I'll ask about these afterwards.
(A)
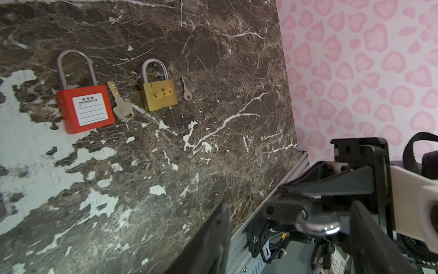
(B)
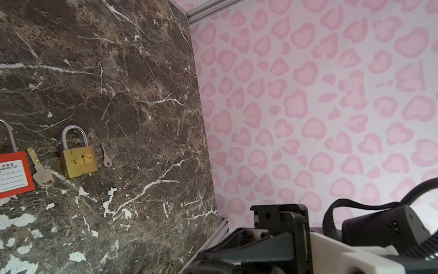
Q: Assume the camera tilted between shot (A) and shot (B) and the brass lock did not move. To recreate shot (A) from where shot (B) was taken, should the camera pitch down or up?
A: down
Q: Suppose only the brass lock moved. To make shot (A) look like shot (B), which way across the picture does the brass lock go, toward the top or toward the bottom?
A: toward the bottom
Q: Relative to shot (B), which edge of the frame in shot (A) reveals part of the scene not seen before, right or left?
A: left
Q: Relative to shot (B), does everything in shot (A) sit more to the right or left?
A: right
